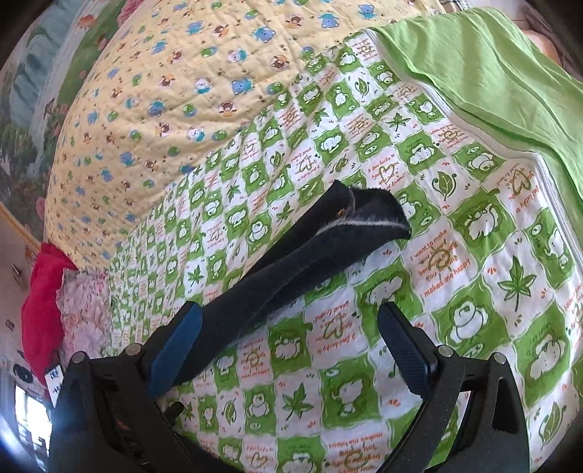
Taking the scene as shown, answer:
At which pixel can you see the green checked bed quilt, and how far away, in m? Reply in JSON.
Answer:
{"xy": [473, 254], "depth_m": 0.103}

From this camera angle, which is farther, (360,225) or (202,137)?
(202,137)

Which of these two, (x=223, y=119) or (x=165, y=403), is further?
(x=223, y=119)

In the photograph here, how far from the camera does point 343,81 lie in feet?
0.775

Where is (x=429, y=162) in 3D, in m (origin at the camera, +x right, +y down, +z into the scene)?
(0.123, -0.068, 0.160)

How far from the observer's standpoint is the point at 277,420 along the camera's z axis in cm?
13.0

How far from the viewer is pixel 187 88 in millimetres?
303

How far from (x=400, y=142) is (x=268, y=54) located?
0.281 meters

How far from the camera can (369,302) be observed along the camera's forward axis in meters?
0.141

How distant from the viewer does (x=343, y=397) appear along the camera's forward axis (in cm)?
11.4

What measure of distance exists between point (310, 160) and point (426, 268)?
0.186 meters

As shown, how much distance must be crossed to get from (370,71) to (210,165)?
0.999 feet

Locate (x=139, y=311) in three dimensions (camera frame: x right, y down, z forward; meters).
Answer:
(-0.318, 0.153, 0.379)

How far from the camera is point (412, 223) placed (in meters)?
0.147

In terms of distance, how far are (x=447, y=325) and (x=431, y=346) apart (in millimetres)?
50

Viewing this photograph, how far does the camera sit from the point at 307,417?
11.8cm

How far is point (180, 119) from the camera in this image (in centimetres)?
33.8

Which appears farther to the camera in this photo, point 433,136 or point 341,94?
point 341,94
